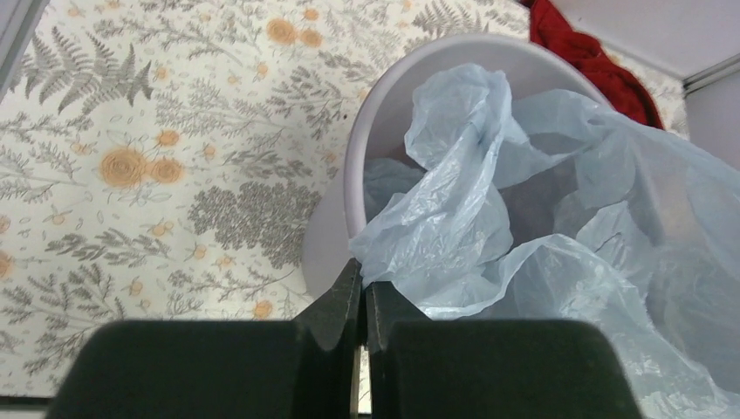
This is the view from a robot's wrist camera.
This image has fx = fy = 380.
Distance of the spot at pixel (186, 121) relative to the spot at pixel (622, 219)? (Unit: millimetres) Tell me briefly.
~435 mm
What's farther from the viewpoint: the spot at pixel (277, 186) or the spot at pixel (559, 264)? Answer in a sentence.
The spot at pixel (277, 186) is further.
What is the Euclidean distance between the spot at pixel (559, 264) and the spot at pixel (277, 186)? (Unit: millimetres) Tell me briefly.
Looks like 342 mm.
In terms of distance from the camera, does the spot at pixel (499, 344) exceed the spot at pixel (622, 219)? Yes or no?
No.
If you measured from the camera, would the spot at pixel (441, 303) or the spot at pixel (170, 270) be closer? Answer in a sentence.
I'd say the spot at pixel (441, 303).
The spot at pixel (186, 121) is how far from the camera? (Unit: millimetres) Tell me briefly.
Estimated at 431 mm.
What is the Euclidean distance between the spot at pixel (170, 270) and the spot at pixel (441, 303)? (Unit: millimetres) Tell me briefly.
Somewhere around 341 mm.
